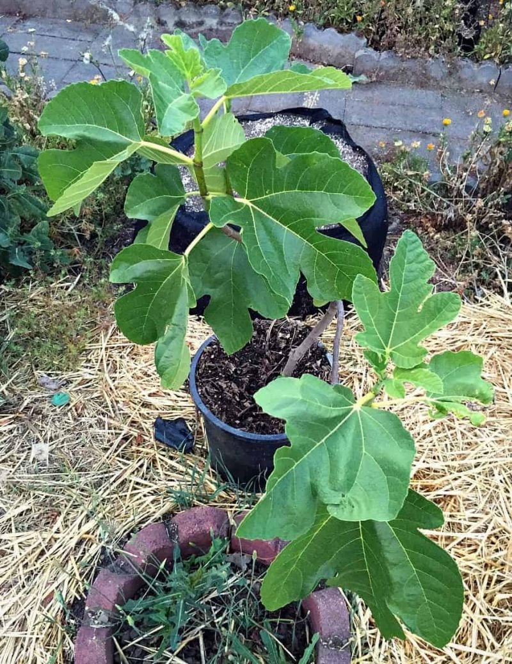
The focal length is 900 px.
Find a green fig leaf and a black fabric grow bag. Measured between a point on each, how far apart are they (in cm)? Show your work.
Green fig leaf: pixel (376, 570), depth: about 106.3 cm
Black fabric grow bag: pixel (367, 221), depth: about 162.0 cm
Offset across the image: about 48.7 cm
Depth offset = 162.0 - 106.3 = 55.7 cm
Distance = sqrt(offset across the image^2 + depth offset^2) = sqrt(48.7^2 + 55.7^2) = 74.0 cm
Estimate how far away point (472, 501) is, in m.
1.508
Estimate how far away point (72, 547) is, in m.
1.450
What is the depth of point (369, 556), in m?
1.067
